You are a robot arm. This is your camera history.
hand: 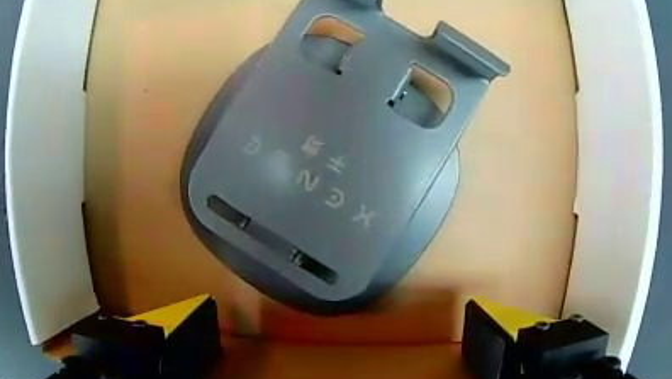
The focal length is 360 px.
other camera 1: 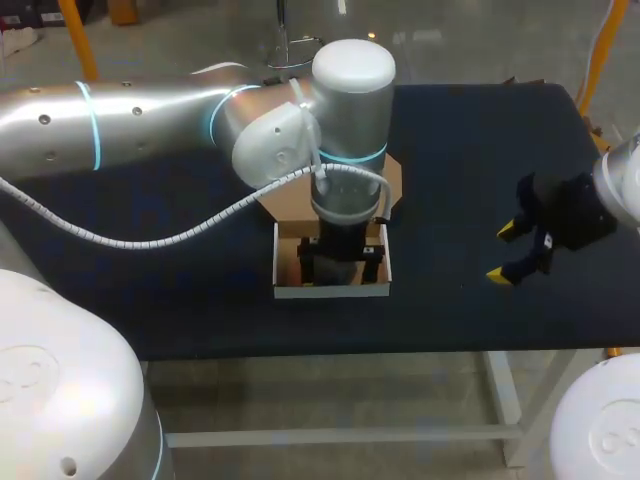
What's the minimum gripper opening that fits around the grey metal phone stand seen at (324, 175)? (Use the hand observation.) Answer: 7.9 centimetres
